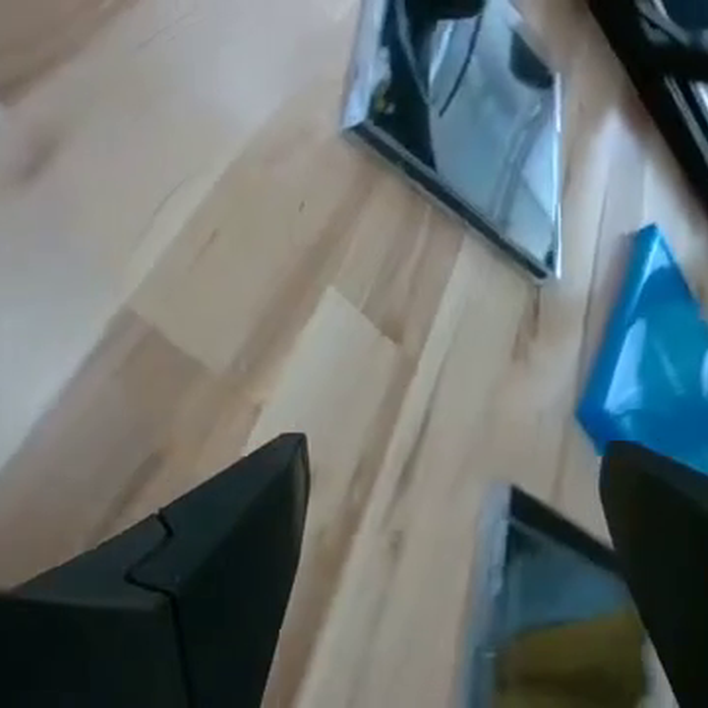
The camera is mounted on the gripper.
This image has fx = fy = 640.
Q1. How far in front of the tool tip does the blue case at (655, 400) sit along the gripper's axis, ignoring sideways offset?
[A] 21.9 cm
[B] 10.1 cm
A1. A

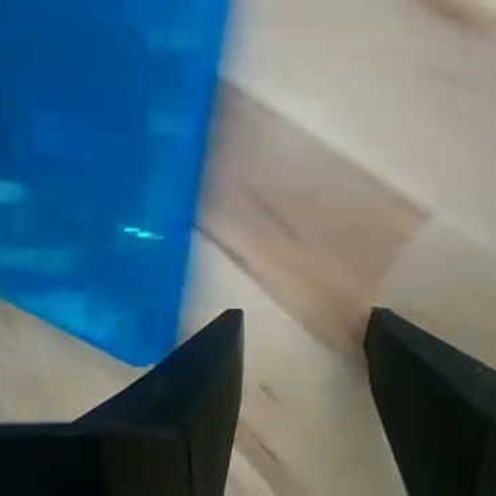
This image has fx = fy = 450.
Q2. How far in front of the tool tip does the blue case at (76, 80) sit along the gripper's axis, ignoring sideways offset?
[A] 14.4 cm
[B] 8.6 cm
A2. B

